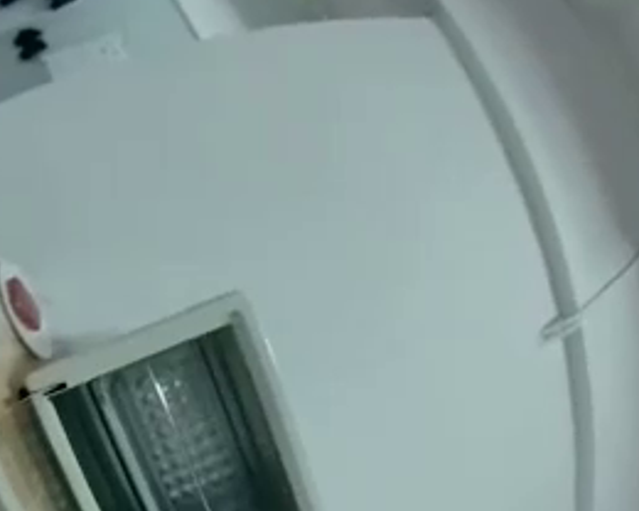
How far does the spot at pixel (399, 475) sit from the spot at pixel (318, 298)?
[a] 97.1cm
[b] 46.5cm
[c] 202.8cm
[d] 423.6cm
Answer:
b
Which of the spot at pixel (163, 286) and the spot at pixel (318, 298) is the camera farther from?
[a] the spot at pixel (318, 298)
[b] the spot at pixel (163, 286)
Answer:
a
Let me know the depth of the spot at pixel (453, 246).
[a] 102.0cm
[b] 341.6cm
[c] 152.6cm
[d] 228.3cm
Answer:
a
how far is the spot at pixel (453, 426) from the spot at pixel (163, 286) in real life
[a] 123.0cm
[b] 78.1cm
Answer:
b
Determine whether the spot at pixel (264, 273) is positioned farther from the camera than the spot at pixel (453, 426).
[a] Yes
[b] No
Answer:
b
depth check: the spot at pixel (480, 212) beyond the spot at pixel (399, 475)?
[a] No
[b] Yes
Answer:
b
